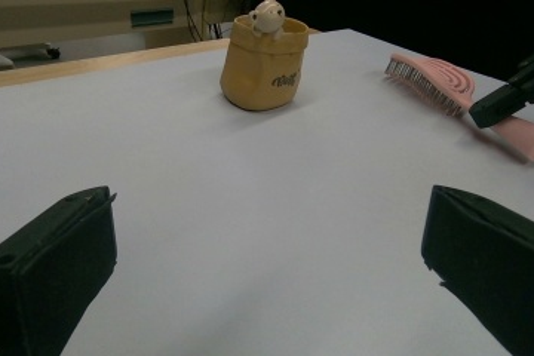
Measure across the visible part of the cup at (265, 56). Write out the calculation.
Real span ≈ 7.3 cm
Edge pixels: (228, 48), (301, 64)
Span in the image = √((301 − 228)² + (64 − 48)²) = 75 px
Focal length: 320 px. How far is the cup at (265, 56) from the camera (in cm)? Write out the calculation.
Distance = focal length × real span / span in the image = 320 × 7.3 / 75 = 31.1 cm
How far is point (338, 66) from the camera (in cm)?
47.7
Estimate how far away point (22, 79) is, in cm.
34.8
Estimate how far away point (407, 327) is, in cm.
16.4
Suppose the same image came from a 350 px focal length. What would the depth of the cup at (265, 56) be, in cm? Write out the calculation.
Distance = focal length × real span / span in the image = 350 × 7.3 / 75 = 34.1 cm
